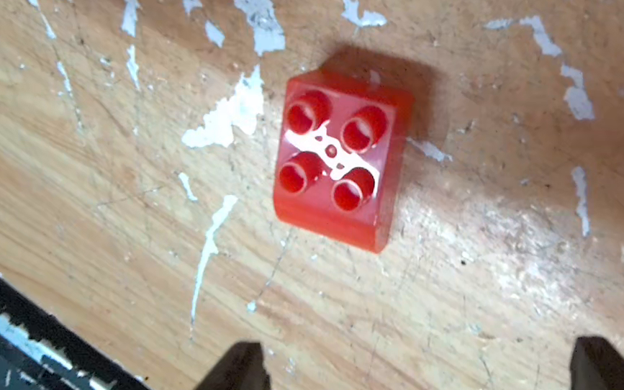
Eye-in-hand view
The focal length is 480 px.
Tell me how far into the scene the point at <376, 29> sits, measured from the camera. ~0.136 metres.
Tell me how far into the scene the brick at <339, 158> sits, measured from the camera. ~0.133 metres.
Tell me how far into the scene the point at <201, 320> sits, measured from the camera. ~0.202 metres.
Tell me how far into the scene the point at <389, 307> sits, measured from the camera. ~0.165 metres.
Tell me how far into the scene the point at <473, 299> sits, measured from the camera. ~0.151 metres.
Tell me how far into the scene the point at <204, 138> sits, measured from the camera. ~0.175 metres.
